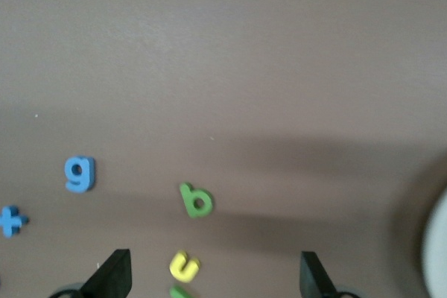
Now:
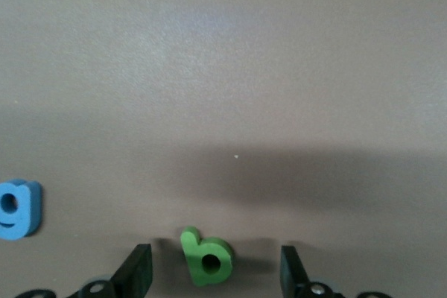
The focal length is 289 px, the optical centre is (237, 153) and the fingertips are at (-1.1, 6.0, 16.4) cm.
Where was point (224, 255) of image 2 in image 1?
[207, 198]
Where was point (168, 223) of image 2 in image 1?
[172, 180]
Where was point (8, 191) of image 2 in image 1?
[76, 162]
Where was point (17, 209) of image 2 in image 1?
[81, 174]
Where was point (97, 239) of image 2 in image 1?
[130, 191]
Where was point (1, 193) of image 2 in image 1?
[72, 164]
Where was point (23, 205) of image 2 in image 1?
[85, 171]
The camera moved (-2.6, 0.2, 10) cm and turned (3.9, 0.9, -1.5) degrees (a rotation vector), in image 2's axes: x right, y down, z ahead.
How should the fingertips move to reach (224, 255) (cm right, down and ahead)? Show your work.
In image 1: (207, 198)
Lens distortion: small
With the camera's turn undone = (207, 198) rotated by (-3.9, -0.9, 1.5) degrees = (201, 218)
Disparity in y = 218 - 255 = -37 px
Pixels from centre = 218 - 153 = 65 px
Depth = (focal length * move down - pixels from centre * move ahead) / disparity = (289 * 0.2 - 65 * 10) / (-37) = (57.8 - 650) / (-37) = -592.2 / (-37) = 16.0 cm
Right of the camera = (x - centre x) * depth / focal length = (224 - 237) * 16.0 / 289 = -0.7 cm
Down from the camera = (y - centre y) * depth / focal length = (255 - 153) * 16.0 / 289 = 5.6 cm
From the fingertips = (right, down, depth) - fingertips = (-0.7, 5.6, 16.0) - (-1.1, 6.0, 16.4) = (0.4, -0.4, -0.4) cm
If I closed now, would that point be between the fingertips? yes
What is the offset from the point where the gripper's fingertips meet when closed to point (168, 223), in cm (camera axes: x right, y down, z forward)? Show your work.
In image 1: (172, 180)
Lens distortion: small
With the camera's turn undone = (172, 180) rotated by (-3.9, -0.9, 1.5) degrees = (166, 198)
Disparity in y = 198 - 223 = -25 px
Pixels from centre = 198 - 153 = 45 px
Depth = (focal length * move down - pixels from centre * move ahead) / disparity = (289 * 0.2 - 45 * 10) / (-25) = (57.8 - 450) / (-25) = -392.2 / (-25) = 15.7 cm
Right of the camera = (x - centre x) * depth / focal length = (168 - 237) * 15.7 / 289 = -3.7 cm
Down from the camera = (y - centre y) * depth / focal length = (223 - 153) * 15.7 / 289 = 3.8 cm
From the fingertips = (right, down, depth) - fingertips = (-3.7, 3.8, 15.7) - (-1.1, 6.0, 16.4) = (-2.6, -2.2, -0.7) cm
If I closed now, would that point be between the fingertips? no
